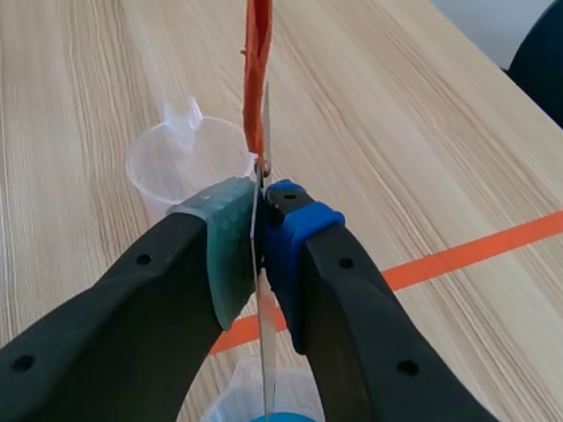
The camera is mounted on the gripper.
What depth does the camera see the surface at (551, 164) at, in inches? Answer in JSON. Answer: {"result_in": 20.0}
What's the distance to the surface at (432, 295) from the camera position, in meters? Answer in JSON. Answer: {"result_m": 0.420}
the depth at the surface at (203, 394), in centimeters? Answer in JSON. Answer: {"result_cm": 37.3}
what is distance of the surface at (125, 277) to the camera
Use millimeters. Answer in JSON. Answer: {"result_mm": 84}
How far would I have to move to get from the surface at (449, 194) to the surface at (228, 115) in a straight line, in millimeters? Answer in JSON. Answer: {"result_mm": 241}
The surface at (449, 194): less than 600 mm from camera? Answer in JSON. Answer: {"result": true}
